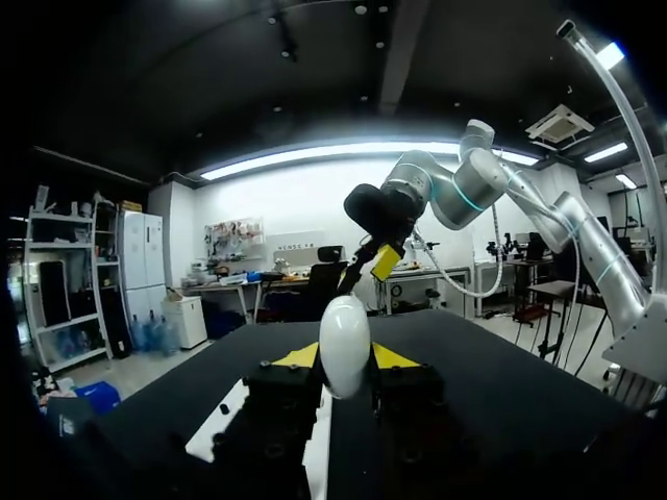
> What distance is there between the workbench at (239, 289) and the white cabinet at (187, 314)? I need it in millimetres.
781
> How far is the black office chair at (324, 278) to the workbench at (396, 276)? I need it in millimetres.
734
